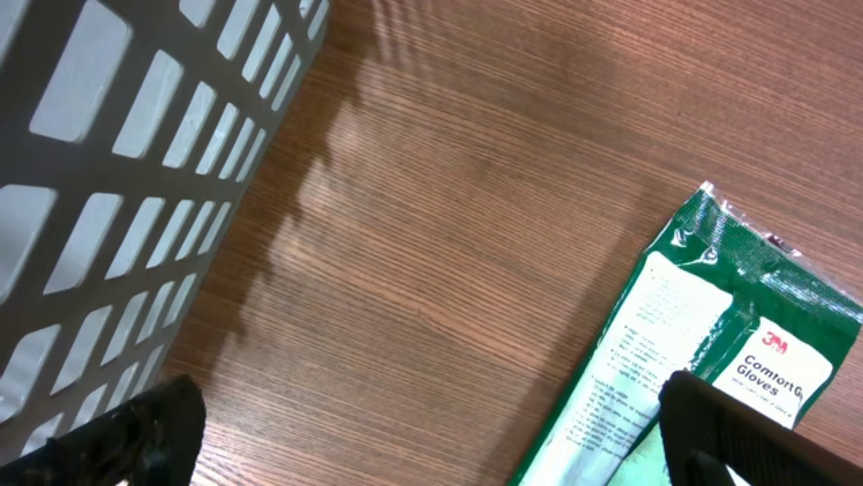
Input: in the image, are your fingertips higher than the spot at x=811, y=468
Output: Yes
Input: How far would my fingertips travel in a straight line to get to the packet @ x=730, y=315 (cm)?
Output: Around 22.5 cm
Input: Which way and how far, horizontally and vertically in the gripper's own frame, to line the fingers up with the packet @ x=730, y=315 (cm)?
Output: 16.8 cm right, then 7.2 cm down
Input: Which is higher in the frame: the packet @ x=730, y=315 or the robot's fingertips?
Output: The packet @ x=730, y=315
